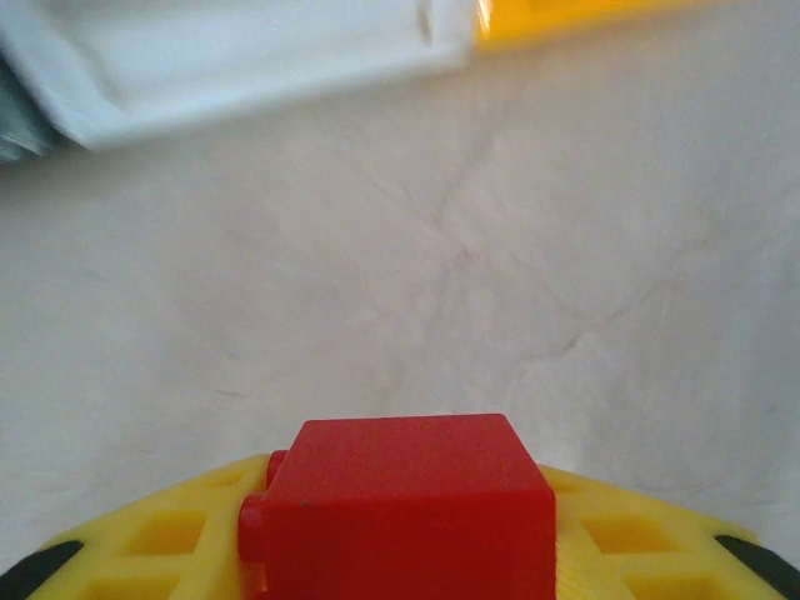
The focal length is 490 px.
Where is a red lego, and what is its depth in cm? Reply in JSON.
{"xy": [413, 506], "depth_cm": 5.9}
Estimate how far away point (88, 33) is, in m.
0.12
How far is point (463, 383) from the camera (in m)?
0.18
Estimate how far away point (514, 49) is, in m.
0.19
